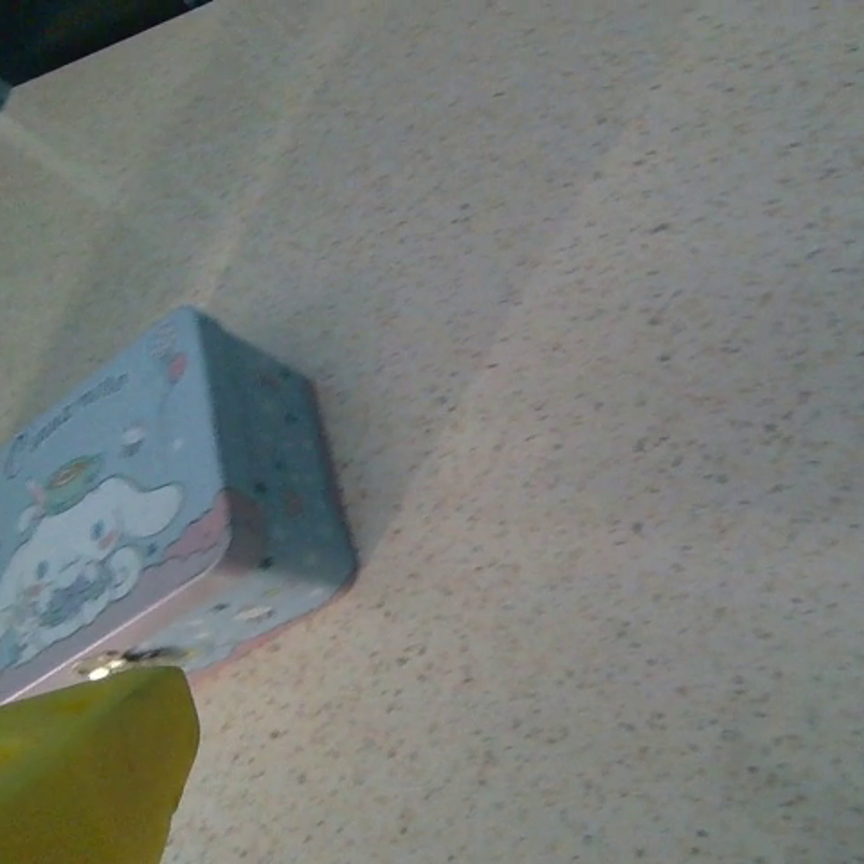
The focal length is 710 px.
The side-to-side move that centers the gripper on the tin @ [117, 522] is 0.165 m to the left.
Along where the gripper points, the separation between its tips and the tin @ [117, 522] is 0.163 m.
